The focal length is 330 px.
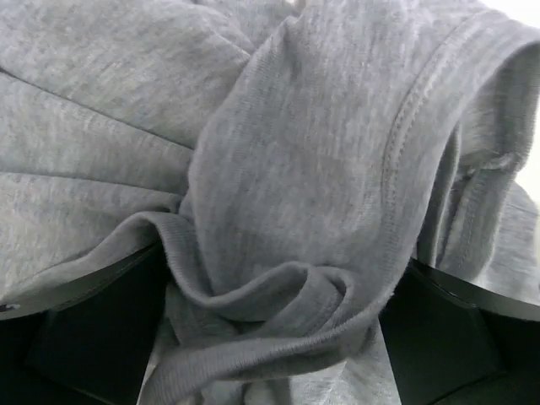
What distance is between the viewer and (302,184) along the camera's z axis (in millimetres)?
105

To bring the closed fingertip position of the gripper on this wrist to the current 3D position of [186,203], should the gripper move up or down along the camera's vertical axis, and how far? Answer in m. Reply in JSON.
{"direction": "up", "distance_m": 0.019}

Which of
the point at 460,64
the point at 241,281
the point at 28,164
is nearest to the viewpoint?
the point at 460,64

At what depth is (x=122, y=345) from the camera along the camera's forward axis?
0.335ft

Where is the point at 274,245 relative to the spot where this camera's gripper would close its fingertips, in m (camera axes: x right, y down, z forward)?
(0.002, -0.005, -0.040)

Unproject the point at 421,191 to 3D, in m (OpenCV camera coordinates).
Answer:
(0.042, -0.004, 0.092)

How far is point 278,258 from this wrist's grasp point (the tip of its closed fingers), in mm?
41

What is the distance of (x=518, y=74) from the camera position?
96mm

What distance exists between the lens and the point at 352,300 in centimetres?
9.6

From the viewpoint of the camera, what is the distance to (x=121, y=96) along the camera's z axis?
0.131 meters

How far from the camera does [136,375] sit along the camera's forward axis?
112 millimetres

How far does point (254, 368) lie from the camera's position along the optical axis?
0.096 metres

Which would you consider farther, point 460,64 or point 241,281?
point 241,281

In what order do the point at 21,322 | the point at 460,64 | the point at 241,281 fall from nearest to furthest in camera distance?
1. the point at 21,322
2. the point at 460,64
3. the point at 241,281

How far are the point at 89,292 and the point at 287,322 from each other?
5.5cm

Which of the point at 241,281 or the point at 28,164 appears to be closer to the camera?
the point at 241,281

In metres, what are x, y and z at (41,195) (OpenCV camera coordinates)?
(-0.095, -0.005, 0.135)

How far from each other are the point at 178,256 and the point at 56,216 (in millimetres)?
65

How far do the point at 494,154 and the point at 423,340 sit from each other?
68mm

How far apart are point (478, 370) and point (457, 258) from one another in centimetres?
6.2

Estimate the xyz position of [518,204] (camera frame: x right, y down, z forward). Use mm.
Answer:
(111, -1, 147)

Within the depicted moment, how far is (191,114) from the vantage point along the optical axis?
0.131m

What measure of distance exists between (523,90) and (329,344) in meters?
0.095

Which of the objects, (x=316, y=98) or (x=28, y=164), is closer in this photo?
(x=316, y=98)

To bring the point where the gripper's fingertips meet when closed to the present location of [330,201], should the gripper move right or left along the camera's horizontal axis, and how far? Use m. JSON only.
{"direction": "right", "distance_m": 0.020}

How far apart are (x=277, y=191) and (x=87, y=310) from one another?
63 mm

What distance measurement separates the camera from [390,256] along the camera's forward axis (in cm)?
9.7
